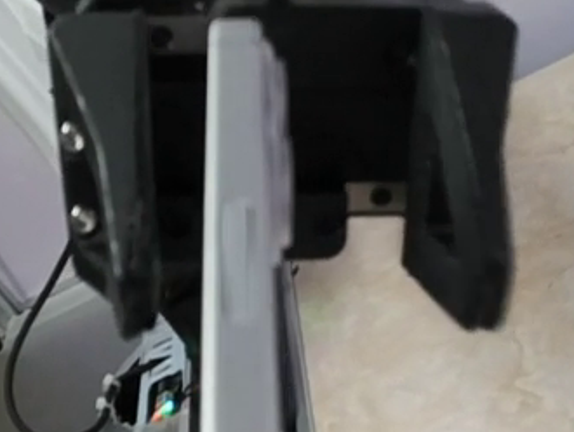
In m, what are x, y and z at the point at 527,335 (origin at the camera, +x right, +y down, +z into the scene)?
(0.133, 0.064, 0.478)

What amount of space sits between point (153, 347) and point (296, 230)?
450 mm

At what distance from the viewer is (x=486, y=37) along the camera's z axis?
0.634 feet

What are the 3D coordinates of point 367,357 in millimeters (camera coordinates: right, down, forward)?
(49, 85, 530)

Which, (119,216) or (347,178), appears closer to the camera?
(119,216)

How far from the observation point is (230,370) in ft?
0.29

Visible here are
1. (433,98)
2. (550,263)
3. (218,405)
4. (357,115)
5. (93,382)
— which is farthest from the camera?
(93,382)

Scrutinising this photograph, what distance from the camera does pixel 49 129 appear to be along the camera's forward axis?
0.49 metres

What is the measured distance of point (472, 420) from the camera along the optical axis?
0.45 metres

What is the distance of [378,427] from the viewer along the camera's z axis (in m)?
0.48

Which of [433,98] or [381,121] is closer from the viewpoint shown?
[433,98]

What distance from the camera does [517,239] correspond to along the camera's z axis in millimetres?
548

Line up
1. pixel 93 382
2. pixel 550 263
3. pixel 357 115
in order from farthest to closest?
pixel 93 382 → pixel 550 263 → pixel 357 115

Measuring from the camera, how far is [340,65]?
0.678 ft

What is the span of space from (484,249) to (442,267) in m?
0.04

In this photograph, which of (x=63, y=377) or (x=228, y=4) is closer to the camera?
(x=228, y=4)

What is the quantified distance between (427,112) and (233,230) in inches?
4.52

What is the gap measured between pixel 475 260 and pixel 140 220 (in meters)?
0.06

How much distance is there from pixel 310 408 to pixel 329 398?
0.51 inches

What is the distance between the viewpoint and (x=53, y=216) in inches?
30.84

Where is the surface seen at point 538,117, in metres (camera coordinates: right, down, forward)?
(0.186, -0.073, 0.649)

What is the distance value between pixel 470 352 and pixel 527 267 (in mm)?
70

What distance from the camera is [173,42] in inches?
8.38
